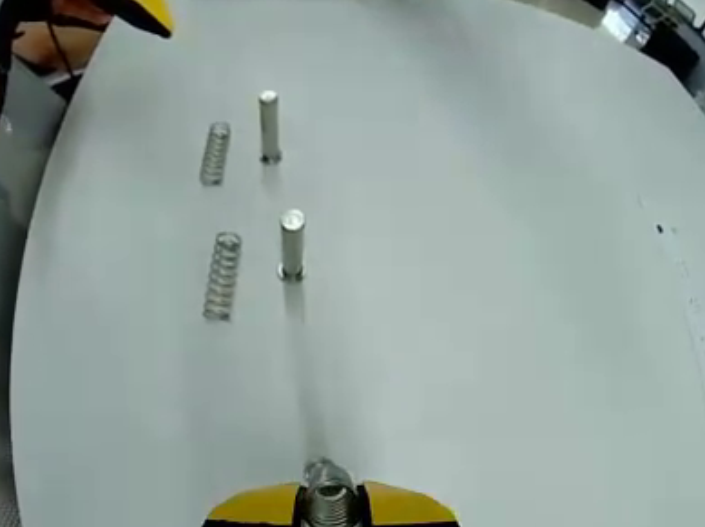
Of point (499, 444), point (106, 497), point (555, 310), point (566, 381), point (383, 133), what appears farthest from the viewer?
point (383, 133)

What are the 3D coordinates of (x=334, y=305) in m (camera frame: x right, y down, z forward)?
(-0.010, 0.024, 0.223)

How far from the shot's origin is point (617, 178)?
340mm

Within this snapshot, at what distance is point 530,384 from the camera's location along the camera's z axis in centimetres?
21.8

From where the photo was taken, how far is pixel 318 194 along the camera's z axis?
0.26m

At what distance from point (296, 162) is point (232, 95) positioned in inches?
3.95

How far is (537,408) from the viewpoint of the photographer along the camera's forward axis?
0.694ft

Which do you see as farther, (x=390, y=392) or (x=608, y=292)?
(x=608, y=292)

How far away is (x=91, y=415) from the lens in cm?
17.0

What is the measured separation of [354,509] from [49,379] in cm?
20.1

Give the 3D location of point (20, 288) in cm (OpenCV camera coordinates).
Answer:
(-23.1, 0.8, 19.7)

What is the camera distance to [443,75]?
0.36 metres

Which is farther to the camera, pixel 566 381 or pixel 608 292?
pixel 608 292

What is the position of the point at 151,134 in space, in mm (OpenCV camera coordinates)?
(-158, -110, 270)

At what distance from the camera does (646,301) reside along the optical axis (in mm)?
270

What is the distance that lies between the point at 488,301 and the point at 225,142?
21.6 cm

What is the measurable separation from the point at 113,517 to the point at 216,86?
33.8 centimetres

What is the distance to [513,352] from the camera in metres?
0.23

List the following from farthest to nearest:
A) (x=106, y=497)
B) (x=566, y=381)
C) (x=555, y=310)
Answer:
(x=555, y=310) → (x=566, y=381) → (x=106, y=497)

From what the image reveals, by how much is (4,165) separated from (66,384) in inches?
8.53

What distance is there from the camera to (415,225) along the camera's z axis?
25.8cm

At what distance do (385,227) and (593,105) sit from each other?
38.5 centimetres
